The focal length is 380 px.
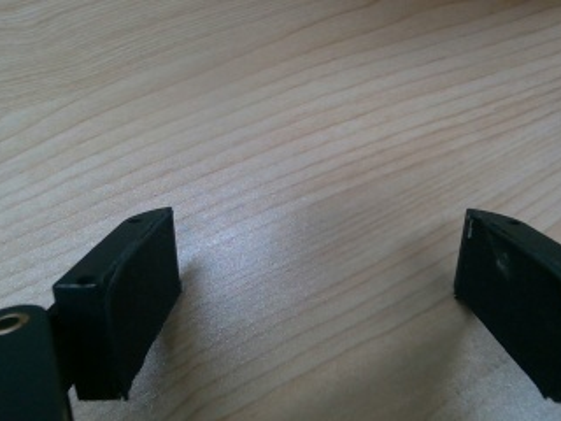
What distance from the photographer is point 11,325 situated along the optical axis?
0.195ft

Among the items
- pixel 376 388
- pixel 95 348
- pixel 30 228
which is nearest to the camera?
pixel 95 348

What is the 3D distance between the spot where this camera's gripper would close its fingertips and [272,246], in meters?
0.012

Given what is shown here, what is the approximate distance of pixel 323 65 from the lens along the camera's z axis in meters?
0.148

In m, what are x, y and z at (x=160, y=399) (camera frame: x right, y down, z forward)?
(-0.030, 0.048, 0.096)

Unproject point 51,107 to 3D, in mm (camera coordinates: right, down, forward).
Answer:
(-85, -38, 140)

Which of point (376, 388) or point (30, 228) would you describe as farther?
point (30, 228)

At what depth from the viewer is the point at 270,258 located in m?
0.113

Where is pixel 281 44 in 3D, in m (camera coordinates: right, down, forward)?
(0.000, -0.067, 0.154)

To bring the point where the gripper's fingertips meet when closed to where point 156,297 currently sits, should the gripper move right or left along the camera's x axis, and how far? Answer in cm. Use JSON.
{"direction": "left", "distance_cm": 3.5}

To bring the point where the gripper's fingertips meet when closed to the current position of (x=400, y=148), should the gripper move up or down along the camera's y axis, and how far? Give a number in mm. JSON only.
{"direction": "up", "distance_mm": 29}

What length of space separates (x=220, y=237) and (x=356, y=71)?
0.277ft

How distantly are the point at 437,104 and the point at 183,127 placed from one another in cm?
9.3

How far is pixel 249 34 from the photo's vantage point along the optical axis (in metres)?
0.157

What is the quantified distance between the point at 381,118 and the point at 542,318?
3.41 inches

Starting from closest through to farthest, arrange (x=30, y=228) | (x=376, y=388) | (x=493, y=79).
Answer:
1. (x=376, y=388)
2. (x=30, y=228)
3. (x=493, y=79)

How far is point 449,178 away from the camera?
0.124 metres

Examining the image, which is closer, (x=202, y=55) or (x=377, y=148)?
(x=377, y=148)

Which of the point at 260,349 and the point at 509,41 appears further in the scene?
the point at 509,41

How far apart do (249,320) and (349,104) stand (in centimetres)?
8.4

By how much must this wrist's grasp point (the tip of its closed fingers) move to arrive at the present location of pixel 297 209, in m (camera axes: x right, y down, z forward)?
(-0.004, -0.008, 0.006)

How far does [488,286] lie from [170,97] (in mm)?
120

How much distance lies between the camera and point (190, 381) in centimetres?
9.7

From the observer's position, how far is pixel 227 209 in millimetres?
120

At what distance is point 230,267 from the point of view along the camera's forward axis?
11.1cm

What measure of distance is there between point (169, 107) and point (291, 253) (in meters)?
0.072

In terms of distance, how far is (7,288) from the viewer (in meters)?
0.109
